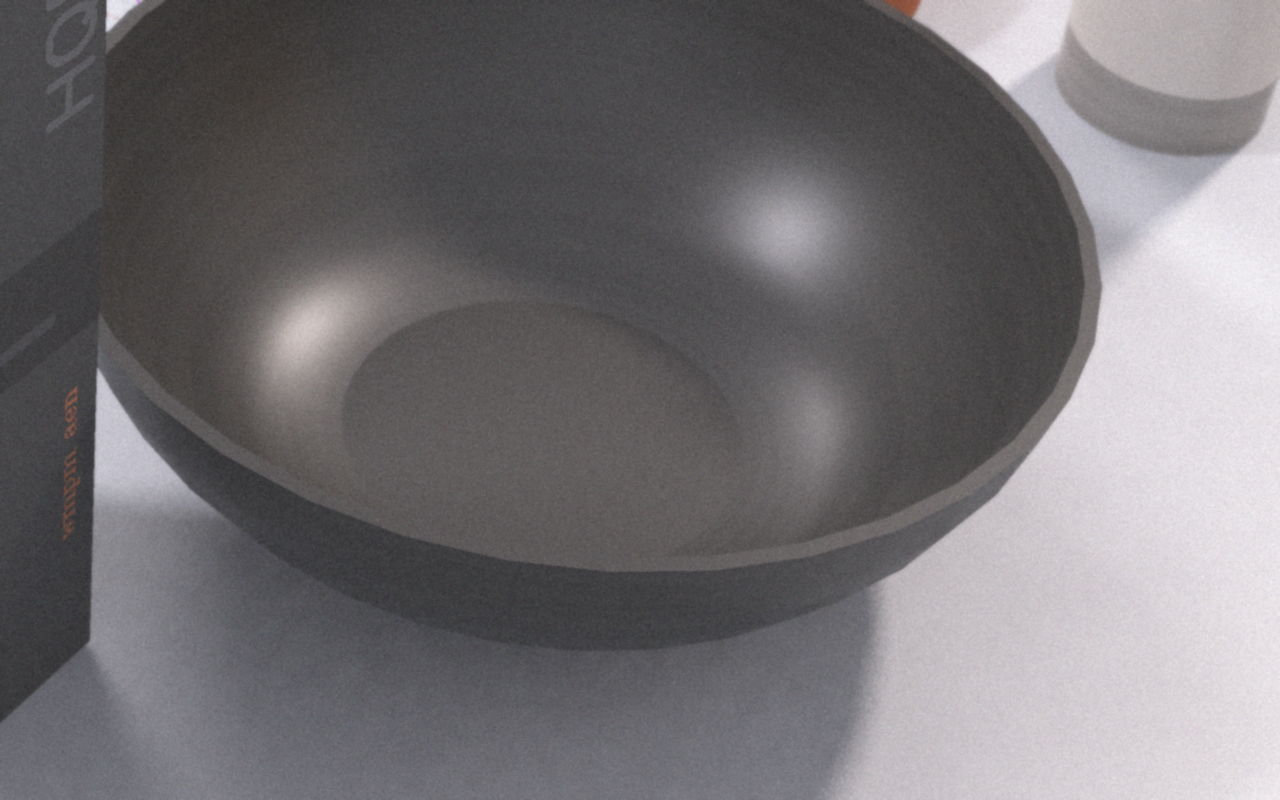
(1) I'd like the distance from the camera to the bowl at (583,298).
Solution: Approx. 0.587m
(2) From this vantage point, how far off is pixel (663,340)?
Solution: Approx. 0.582m
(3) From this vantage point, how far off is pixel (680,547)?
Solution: Approx. 0.540m
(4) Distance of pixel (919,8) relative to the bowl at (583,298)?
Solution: Approx. 0.139m
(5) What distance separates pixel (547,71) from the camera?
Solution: Approx. 0.597m
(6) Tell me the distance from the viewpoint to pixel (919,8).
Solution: Approx. 0.685m
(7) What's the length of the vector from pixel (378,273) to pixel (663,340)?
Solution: Approx. 0.055m
